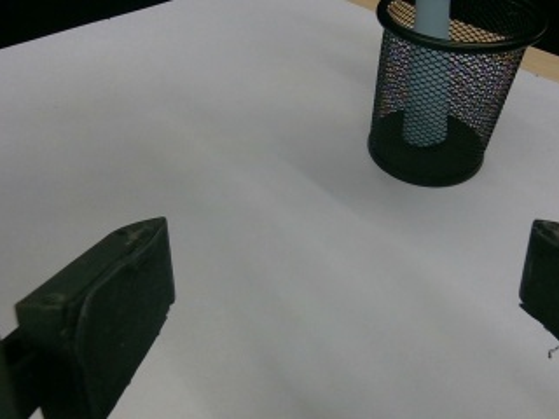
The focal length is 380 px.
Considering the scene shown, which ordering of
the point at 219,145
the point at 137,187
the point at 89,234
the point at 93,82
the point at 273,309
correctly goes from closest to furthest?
the point at 273,309 < the point at 89,234 < the point at 137,187 < the point at 219,145 < the point at 93,82

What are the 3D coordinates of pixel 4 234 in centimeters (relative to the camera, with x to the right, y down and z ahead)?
(-16.9, 1.6, 24.9)

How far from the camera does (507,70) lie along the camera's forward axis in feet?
0.62

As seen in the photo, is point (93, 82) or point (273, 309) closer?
point (273, 309)

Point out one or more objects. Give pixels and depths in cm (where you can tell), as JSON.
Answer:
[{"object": "black mesh cup", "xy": [449, 91]}, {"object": "pale blue handle", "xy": [427, 79], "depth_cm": 19.5}]

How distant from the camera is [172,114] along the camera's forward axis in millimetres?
324

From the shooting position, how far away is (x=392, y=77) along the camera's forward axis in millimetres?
211

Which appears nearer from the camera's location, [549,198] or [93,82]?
[549,198]

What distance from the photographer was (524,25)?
0.19 metres

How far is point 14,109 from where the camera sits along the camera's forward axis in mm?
345

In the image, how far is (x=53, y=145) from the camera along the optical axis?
1.004 feet

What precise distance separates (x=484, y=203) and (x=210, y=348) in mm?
185

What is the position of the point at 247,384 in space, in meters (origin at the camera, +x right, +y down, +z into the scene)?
(-0.014, 0.080, 0.174)

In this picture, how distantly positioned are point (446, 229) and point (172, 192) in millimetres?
179

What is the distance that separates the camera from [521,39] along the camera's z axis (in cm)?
17.3

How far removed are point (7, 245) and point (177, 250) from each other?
4.12 inches

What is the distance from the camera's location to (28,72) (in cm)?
38.8

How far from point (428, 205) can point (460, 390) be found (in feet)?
0.37
